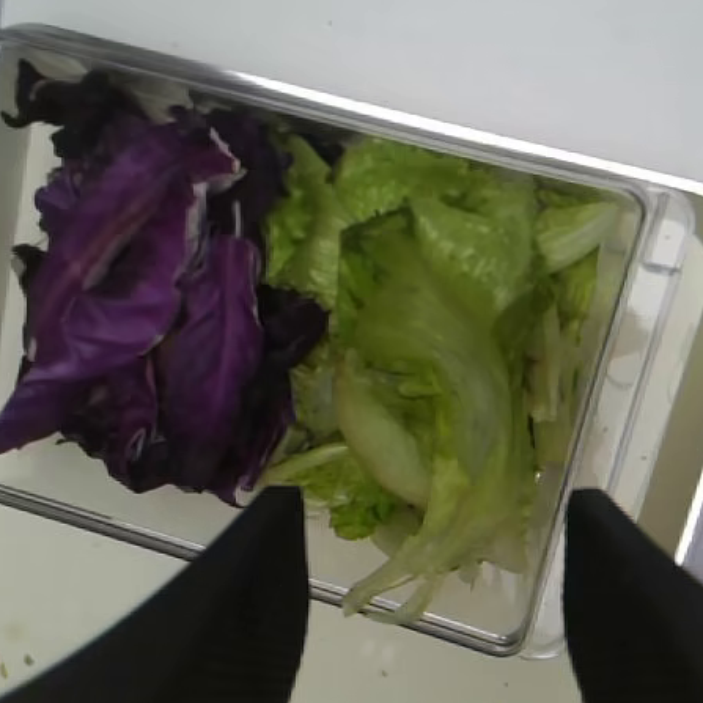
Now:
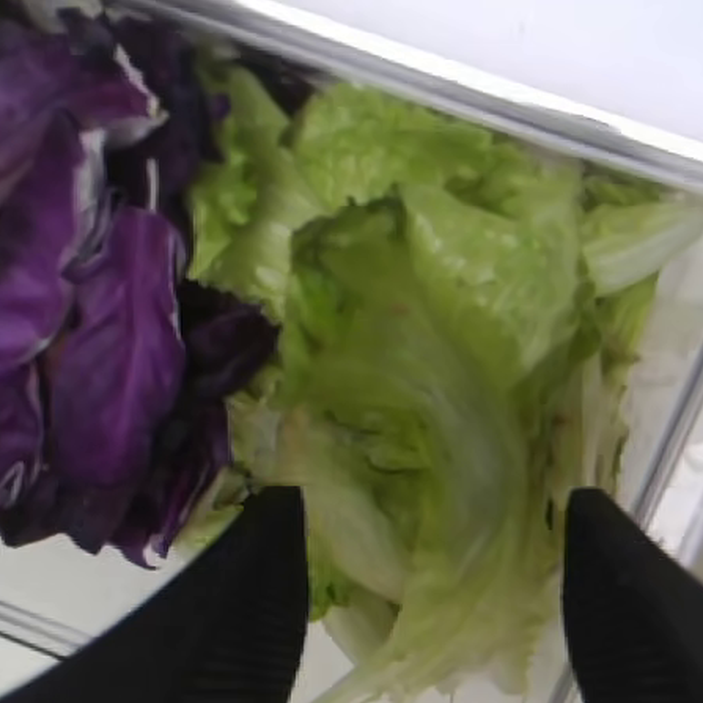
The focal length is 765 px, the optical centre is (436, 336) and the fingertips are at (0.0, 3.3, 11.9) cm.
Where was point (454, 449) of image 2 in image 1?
[459, 388]
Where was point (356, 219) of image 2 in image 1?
[380, 221]
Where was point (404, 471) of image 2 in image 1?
[424, 396]
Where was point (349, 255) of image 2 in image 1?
[378, 244]
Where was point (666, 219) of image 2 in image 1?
[592, 213]
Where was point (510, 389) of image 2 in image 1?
[491, 327]
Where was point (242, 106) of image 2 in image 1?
[299, 160]
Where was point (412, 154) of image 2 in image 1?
[416, 183]
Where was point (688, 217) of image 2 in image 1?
[607, 211]
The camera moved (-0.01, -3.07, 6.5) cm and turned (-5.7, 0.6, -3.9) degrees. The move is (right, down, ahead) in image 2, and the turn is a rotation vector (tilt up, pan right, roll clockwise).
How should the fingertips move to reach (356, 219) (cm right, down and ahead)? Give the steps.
Same point in image 1: (380, 221)
Lens distortion: small
With the camera's turn undone = (380, 221) rotated by (5.7, -0.6, 3.9) degrees = (381, 138)
Disparity in y = 138 - 219 = -81 px
Pixels from centre = 138 - 336 = -198 px
Depth = (focal length * move down - pixels from centre * move ahead) / disparity = (765 * (-3.07) - (-198) * 6.5) / (-81) = (-2348.55 - (-1287)) / (-81) = -1061.55 / (-81) = 13.1 cm
Right of the camera = (x - centre x) * depth / focal length = (356 - 436) * 13.1 / 765 = -1.4 cm
Down from the camera = (y - centre y) * depth / focal length = (219 - 336) * 13.1 / 765 = -2.0 cm
From the fingertips = (right, down, depth) - fingertips = (-1.4, -2.0, 13.1) - (0.0, 3.3, 11.9) = (-1.4, -5.3, 1.2) cm
Would the fingertips close on that exact spot? no
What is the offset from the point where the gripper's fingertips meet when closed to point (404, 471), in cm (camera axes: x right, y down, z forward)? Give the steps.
Same point in image 1: (424, 396)
Lens distortion: small
With the camera's turn undone = (424, 396) rotated by (5.7, -0.6, 3.9) degrees = (415, 319)
Disparity in y = 319 - 471 = -152 px
Pixels from centre = 319 - 336 = -17 px
Depth = (focal length * move down - pixels from centre * move ahead) / disparity = (765 * (-3.07) - (-17) * 6.5) / (-152) = (-2348.55 - (-110.5)) / (-152) = -2238.05 / (-152) = 14.7 cm
Right of the camera = (x - centre x) * depth / focal length = (404 - 436) * 14.7 / 765 = -0.6 cm
Down from the camera = (y - centre y) * depth / focal length = (471 - 336) * 14.7 / 765 = 2.6 cm
From the fingertips = (right, down, depth) - fingertips = (-0.6, 2.6, 14.7) - (0.0, 3.3, 11.9) = (-0.6, -0.7, 2.8) cm
Would the fingertips close on that exact spot? no
